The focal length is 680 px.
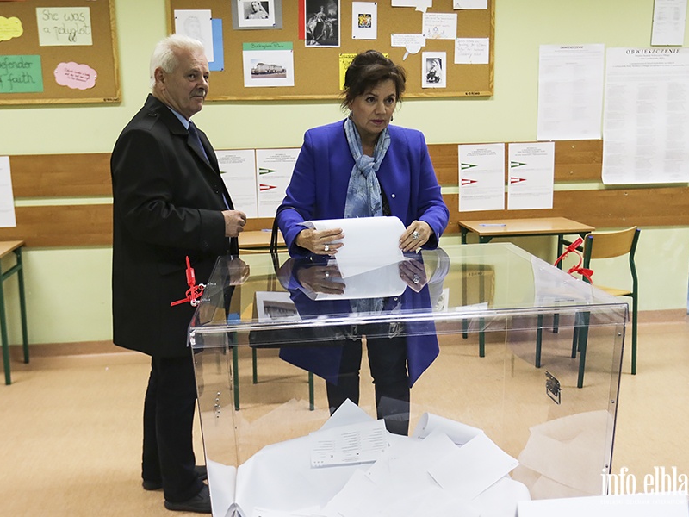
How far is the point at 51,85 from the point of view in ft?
12.4

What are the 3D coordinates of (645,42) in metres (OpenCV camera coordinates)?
(1.84, -1.32, 4.13)

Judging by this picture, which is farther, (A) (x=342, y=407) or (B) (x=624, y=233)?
(B) (x=624, y=233)

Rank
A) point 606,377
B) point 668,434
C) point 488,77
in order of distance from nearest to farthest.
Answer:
1. point 606,377
2. point 668,434
3. point 488,77

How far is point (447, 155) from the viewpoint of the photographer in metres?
4.12

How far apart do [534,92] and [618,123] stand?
1.88 feet

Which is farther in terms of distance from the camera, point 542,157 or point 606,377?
point 542,157

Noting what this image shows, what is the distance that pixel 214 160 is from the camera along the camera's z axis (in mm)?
2304

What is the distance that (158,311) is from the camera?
2.12 metres

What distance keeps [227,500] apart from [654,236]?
3.94 metres

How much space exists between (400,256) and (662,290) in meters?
3.35

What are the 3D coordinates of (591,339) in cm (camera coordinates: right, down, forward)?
(45, 15, 123)

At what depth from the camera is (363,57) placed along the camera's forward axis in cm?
194

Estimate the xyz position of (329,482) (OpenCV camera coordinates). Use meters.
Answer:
(-0.03, 0.38, 1.17)

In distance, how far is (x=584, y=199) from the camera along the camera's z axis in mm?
4254

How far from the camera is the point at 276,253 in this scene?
186 cm

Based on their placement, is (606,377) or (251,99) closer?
(606,377)

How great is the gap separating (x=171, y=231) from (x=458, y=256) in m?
0.84

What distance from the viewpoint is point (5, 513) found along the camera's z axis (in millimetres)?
2366

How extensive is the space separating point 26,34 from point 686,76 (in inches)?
153

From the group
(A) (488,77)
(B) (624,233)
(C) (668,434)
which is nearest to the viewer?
(C) (668,434)

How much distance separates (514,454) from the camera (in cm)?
124

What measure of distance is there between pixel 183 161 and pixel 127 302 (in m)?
0.48
